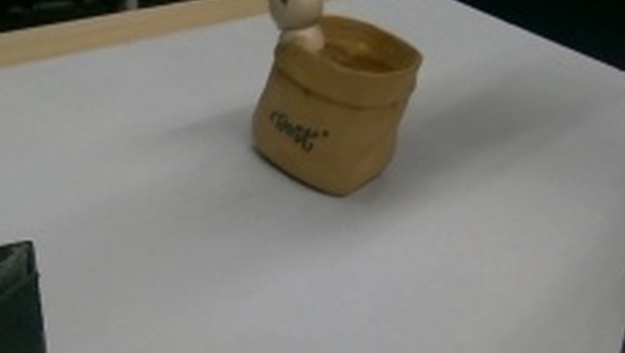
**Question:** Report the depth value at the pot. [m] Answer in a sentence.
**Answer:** The distance from the camera to the pot is 0.311 m.

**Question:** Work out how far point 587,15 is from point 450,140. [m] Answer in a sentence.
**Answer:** The distance separating point 587,15 and point 450,140 is roughly 0.869 m.

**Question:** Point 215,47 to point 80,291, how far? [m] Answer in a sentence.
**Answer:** From point 215,47 to point 80,291 it is 0.275 m.

